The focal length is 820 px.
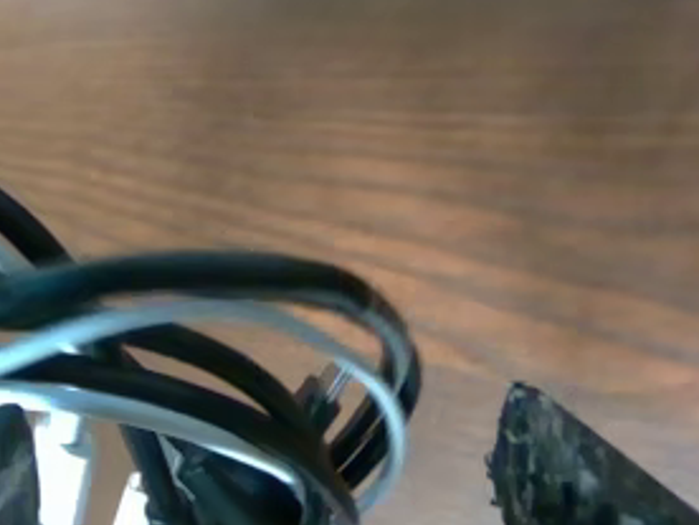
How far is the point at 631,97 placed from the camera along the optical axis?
272 mm

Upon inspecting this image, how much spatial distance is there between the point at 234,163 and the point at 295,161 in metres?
0.034

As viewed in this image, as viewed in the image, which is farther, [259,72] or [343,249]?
[259,72]

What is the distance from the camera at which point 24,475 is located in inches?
3.45

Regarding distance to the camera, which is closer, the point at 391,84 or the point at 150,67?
the point at 391,84

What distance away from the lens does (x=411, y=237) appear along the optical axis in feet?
1.007

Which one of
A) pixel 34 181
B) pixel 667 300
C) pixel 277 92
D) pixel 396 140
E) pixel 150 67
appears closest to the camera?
pixel 667 300

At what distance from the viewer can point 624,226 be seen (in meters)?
0.266

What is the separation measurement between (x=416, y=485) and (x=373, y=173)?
11.4 centimetres

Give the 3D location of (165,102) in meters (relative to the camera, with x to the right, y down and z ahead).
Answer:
(-0.092, -0.079, 0.397)

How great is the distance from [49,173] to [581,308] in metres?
0.302

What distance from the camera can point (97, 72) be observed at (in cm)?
43.6

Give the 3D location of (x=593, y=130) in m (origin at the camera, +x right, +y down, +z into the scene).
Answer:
(0.079, -0.043, 0.277)

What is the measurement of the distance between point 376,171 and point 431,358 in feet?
0.247

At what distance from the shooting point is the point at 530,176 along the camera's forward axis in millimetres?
285

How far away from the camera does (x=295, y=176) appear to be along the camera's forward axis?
0.343 metres

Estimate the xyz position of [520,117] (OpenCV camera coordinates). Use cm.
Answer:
(5.8, -5.1, 29.2)

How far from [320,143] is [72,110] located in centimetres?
18.0

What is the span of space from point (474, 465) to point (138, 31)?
0.921ft

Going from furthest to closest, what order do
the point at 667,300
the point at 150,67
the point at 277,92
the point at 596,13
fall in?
the point at 150,67
the point at 277,92
the point at 596,13
the point at 667,300

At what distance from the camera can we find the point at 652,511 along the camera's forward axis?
0.074 m

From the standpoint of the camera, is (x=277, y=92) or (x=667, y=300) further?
(x=277, y=92)

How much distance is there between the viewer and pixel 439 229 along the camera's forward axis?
30.2 centimetres
